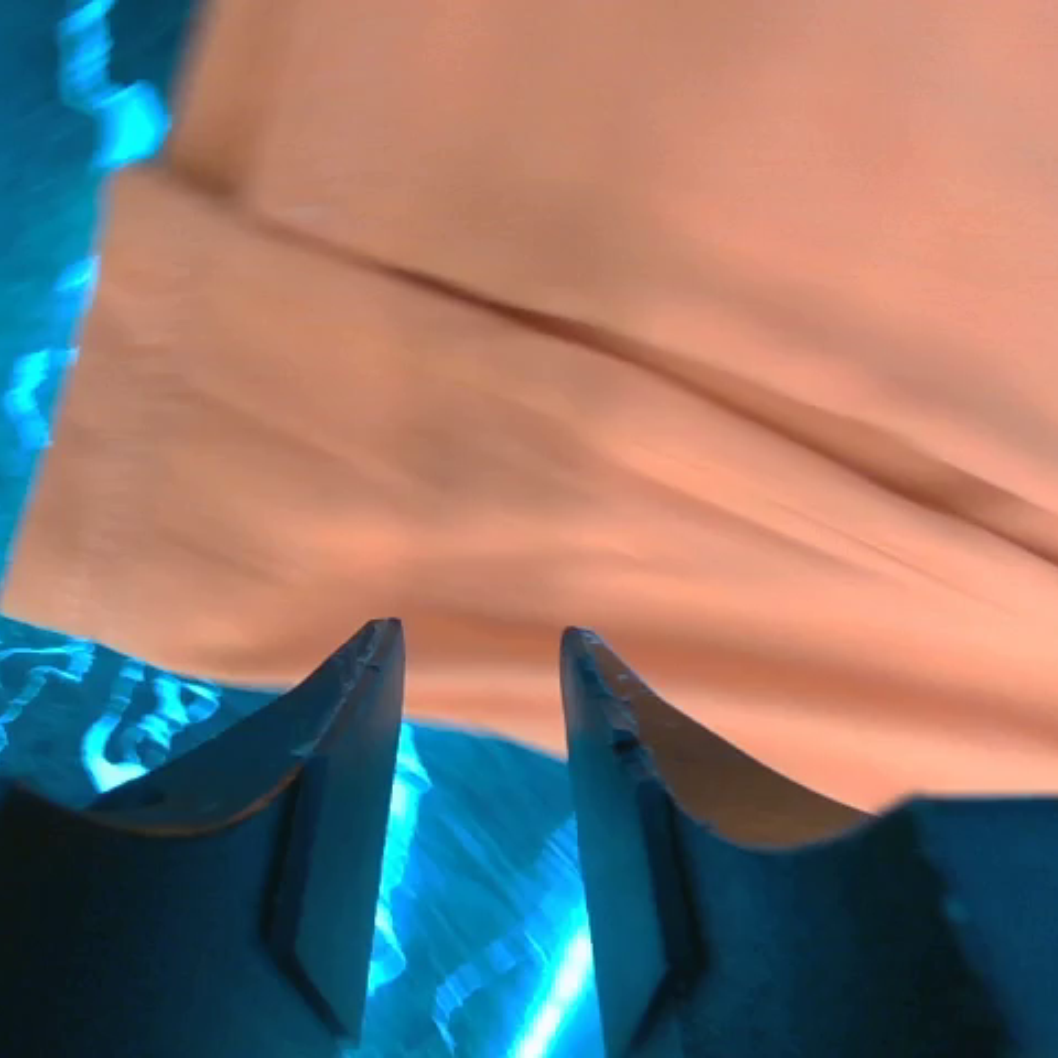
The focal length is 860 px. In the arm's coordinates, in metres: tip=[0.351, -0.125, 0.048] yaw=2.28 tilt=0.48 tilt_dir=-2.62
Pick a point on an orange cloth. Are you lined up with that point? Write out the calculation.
Orange cloth: at (737, 336)
Where the gripper would land: (467, 564)
Offset right in the image ≈ 0.052 m
Offset up in the image ≈ 0.047 m
Image right, in the arm's axes = (cos(yaw), sin(yaw)) = (cos(2.28), sin(2.28)) = (-0.651, 0.759)
Image up, in the arm's axes = (-sin(yaw), cos(yaw)) = (-0.759, -0.651)
Move = offset right × image right + offset up × image up = 0.052 × (-0.651, 0.759) + 0.047 × (-0.759, -0.651) = (-0.070, 0.009) m
Goal = tip + move = (0.351, -0.125) + (-0.070, 0.009) = (0.281, -0.116) m
Distance to move = √((-0.070)² + 0.009²) = 0.071 m
Lined up (within 0.02 m)? 0.071 ≥ 0.02, so no
